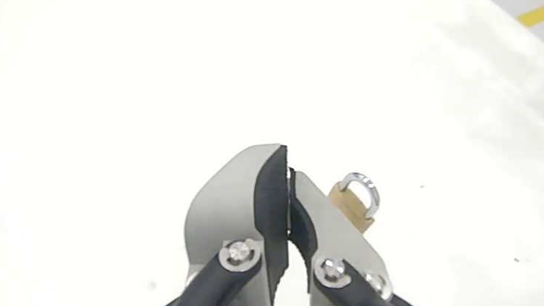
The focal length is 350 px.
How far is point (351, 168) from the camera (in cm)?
34.5
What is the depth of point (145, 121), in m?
0.323
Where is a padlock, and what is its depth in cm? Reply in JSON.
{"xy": [356, 203], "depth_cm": 28.6}
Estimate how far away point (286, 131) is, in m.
0.352
